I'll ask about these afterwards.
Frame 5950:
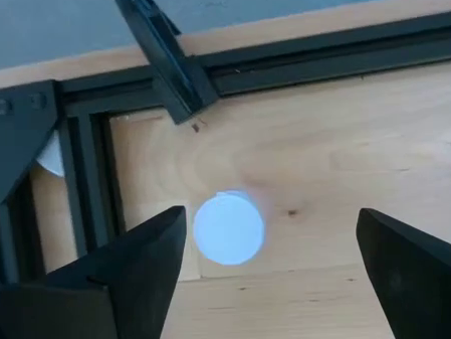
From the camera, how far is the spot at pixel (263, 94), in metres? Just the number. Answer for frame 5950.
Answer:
0.173
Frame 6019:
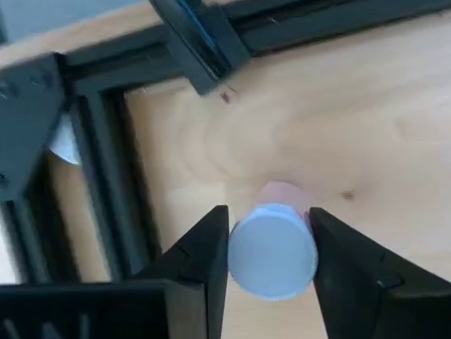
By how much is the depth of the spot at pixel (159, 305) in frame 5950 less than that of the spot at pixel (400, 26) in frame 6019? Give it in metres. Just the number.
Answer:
0.043
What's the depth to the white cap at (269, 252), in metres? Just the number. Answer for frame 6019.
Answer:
0.089
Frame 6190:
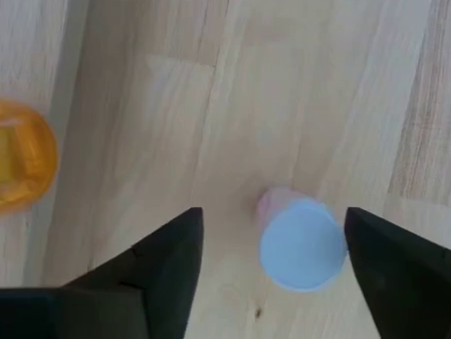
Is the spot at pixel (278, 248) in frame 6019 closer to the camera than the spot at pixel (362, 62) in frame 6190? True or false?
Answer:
true
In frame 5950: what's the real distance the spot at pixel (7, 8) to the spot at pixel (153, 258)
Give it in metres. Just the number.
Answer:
0.798
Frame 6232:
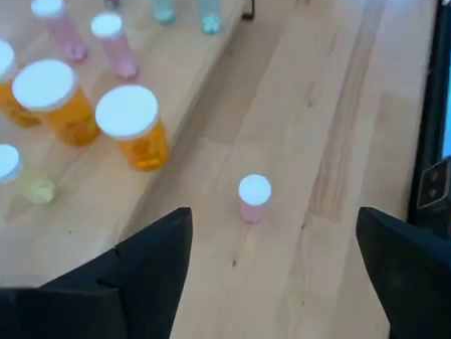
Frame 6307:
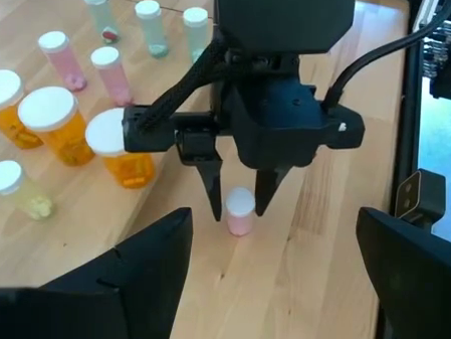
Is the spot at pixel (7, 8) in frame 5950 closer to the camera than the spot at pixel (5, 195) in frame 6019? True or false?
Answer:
false
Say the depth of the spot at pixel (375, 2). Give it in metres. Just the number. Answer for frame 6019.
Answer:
0.109
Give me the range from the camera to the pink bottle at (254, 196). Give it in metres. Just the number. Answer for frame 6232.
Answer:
0.262
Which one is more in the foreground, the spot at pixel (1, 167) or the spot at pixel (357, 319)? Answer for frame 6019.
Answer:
spot at pixel (357, 319)
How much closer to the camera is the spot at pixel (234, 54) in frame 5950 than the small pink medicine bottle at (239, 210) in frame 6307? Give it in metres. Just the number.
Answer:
0.125
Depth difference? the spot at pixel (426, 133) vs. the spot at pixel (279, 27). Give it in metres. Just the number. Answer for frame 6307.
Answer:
1.227
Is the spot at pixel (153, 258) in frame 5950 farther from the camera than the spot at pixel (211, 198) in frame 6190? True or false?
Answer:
false
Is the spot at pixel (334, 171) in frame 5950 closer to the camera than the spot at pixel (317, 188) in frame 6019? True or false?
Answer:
false
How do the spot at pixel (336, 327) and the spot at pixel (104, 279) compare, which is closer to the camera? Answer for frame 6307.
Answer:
spot at pixel (104, 279)
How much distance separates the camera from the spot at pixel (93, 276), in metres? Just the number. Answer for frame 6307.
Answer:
0.064
